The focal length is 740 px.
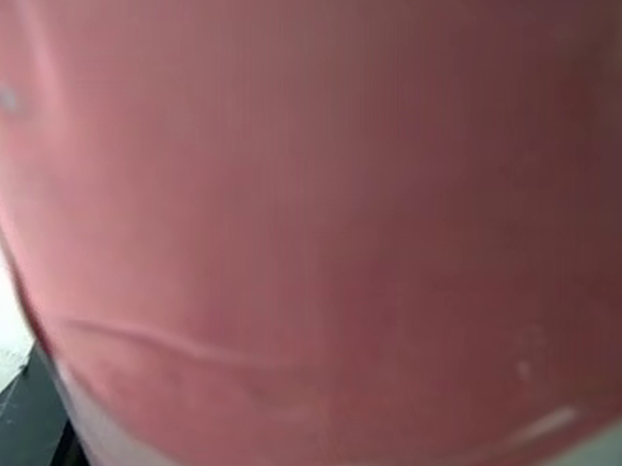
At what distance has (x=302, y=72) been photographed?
47 millimetres

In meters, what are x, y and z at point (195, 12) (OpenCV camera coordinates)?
(-0.007, -0.014, 0.047)

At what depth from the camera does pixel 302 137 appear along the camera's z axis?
0.048 m

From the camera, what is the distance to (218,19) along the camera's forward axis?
0.047 m

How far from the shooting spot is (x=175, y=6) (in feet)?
0.155

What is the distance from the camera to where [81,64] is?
5.2 cm

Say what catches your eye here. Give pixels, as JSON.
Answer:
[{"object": "pink wall", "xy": [371, 193]}]

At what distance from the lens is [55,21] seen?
0.052 metres

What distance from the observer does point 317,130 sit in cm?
4.8

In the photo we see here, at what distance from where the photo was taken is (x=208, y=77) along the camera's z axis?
0.157ft
